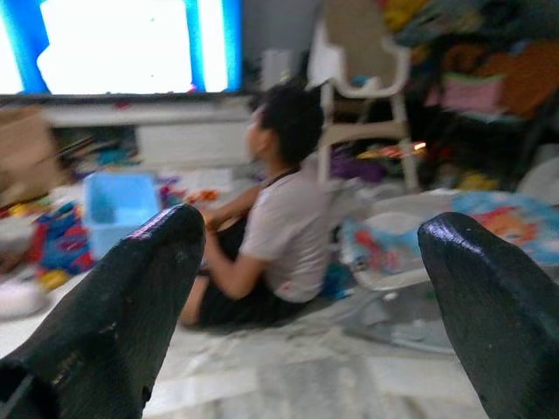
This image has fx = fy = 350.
1. What depth would a depth sensor at the camera report for the point at column 451, row 199?
~1154 mm
2. Can you measure the point at column 302, row 303 to the point at column 376, row 282?
~249 mm
3. What's the distance to the point at column 376, row 282 from the camera position?
~919 mm
4. Depth reading at the point at column 486, row 348?
~74 mm
